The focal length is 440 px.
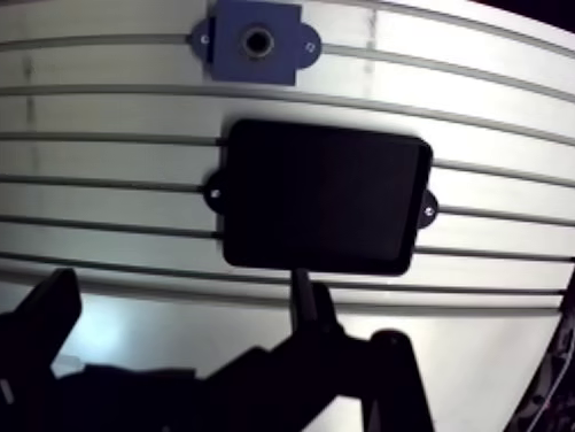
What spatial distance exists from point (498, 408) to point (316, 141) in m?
0.49

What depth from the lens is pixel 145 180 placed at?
0.44 metres

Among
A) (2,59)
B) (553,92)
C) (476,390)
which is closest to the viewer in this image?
(2,59)

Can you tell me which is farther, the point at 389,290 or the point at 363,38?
the point at 389,290

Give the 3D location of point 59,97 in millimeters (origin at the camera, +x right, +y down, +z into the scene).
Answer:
(-231, -123, 394)

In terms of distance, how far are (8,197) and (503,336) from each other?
25.14 inches

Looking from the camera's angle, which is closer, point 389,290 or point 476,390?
point 389,290

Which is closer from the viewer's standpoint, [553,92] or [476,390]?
[553,92]

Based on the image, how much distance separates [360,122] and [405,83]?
2.36 inches

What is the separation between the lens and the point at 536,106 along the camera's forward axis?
16.39 inches

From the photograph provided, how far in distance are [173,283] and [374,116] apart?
11.05 inches

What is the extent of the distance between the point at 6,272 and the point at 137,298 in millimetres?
182

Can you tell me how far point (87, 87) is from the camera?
0.40 m

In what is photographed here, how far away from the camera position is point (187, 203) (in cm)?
44.6

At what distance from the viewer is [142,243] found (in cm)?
46.0

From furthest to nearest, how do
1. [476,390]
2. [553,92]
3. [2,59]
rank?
[476,390] > [553,92] > [2,59]

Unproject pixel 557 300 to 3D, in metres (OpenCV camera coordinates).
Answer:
(0.373, 0.112, 0.514)

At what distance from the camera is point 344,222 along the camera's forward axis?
17.74 inches

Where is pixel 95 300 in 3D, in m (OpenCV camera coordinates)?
(-0.221, 0.097, 0.469)

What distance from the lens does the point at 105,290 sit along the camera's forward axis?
0.47m

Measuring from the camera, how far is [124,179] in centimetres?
43.4

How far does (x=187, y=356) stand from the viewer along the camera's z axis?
50.7 cm

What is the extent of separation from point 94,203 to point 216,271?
0.501ft
